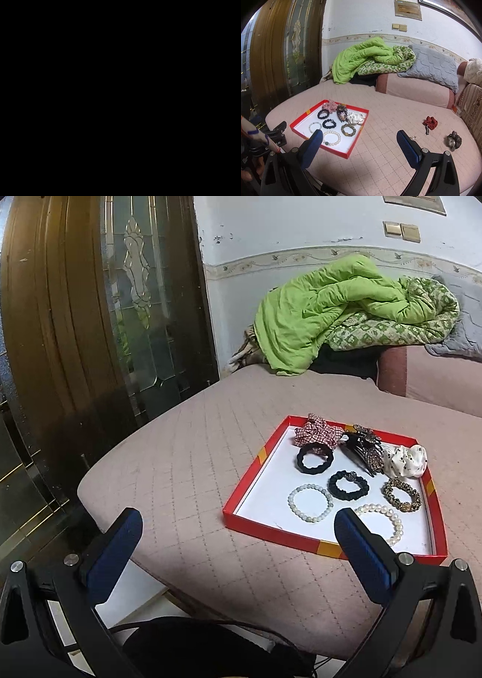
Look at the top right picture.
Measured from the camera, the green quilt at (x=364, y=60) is 82.2 cm away.
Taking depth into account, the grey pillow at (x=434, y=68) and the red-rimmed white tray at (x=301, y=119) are 101.9 cm apart.
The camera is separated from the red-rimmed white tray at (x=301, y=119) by 35.2 cm.
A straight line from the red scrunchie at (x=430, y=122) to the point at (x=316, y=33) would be 150.8 cm long.
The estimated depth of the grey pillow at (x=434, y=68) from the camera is 57.5 cm.
